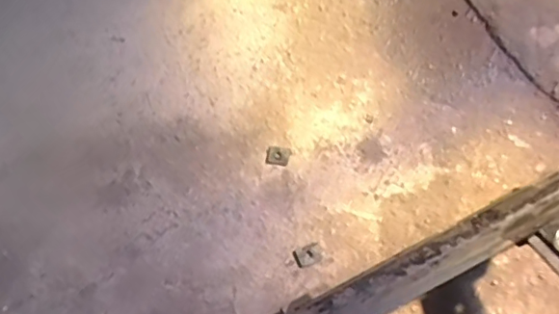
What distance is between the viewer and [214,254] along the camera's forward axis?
2.800 ft

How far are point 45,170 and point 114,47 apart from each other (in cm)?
27.4

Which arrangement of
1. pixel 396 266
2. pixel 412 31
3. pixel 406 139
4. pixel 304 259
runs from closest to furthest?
pixel 396 266
pixel 304 259
pixel 406 139
pixel 412 31

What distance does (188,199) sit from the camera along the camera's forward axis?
0.898m

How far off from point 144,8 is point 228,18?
177 millimetres

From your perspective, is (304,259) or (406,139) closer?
(304,259)

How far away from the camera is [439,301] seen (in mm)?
790

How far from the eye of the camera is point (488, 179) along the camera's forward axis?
0.874 meters

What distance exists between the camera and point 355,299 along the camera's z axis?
70.5 centimetres

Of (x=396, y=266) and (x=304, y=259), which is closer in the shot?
(x=396, y=266)

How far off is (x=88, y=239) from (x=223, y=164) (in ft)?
0.823

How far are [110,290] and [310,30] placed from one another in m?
0.584

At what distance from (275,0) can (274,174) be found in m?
0.384

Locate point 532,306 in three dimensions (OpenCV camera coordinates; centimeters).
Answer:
(36.0, 21.4, 77.8)

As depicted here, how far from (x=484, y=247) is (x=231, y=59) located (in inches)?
21.92

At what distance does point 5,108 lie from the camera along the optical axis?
1018mm

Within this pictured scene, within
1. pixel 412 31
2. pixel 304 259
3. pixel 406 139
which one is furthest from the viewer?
pixel 412 31

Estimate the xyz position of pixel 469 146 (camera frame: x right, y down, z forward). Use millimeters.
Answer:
(314, -17, 901)

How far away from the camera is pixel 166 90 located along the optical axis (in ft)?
3.300

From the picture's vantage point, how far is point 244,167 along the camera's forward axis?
36.14 inches

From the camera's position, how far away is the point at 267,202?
88.5 centimetres

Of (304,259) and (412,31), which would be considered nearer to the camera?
(304,259)

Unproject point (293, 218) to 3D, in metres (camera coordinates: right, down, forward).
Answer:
(0.022, 0.098, 0.871)
